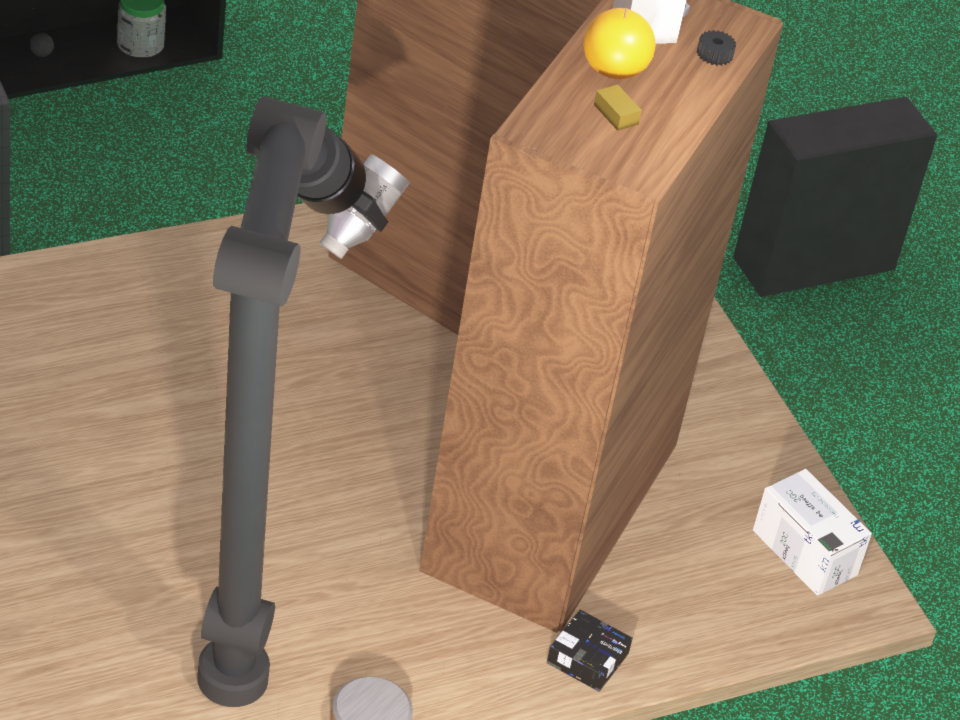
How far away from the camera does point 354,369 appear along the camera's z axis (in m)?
3.185

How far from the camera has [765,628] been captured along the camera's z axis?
2.968m

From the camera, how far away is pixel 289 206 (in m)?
2.405

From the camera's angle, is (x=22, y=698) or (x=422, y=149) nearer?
(x=22, y=698)

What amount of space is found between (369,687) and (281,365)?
52.6 centimetres

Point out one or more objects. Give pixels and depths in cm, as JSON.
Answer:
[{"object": "gear", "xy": [716, 47], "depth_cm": 265.1}, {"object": "block", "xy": [617, 107], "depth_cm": 255.9}]

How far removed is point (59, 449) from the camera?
9.942 ft

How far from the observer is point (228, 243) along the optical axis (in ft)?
7.586

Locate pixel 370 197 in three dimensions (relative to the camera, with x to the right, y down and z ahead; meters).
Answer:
(-0.112, -0.167, 2.698)

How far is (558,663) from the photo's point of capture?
2881 mm

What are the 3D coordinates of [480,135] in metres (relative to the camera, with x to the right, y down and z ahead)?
(0.001, -0.259, 3.036)

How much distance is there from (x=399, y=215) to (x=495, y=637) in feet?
1.879

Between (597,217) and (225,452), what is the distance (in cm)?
42.3

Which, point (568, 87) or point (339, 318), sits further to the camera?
point (339, 318)

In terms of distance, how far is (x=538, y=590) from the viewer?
2896 millimetres

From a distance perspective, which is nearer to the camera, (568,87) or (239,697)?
(568,87)

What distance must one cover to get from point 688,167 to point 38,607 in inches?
34.45

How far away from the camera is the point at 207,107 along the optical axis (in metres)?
4.786
